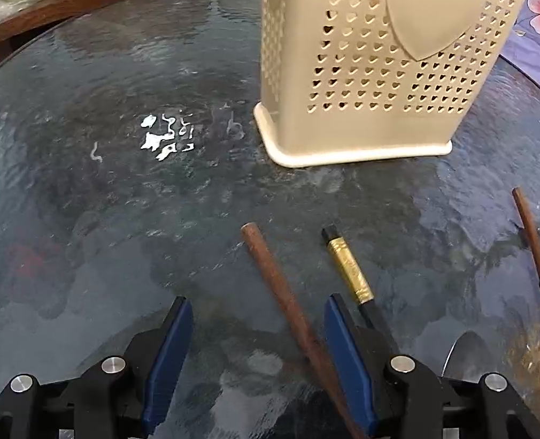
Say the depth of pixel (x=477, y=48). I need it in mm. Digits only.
136

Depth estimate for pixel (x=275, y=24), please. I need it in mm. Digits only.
136

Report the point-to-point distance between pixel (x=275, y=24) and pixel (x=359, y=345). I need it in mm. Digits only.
139

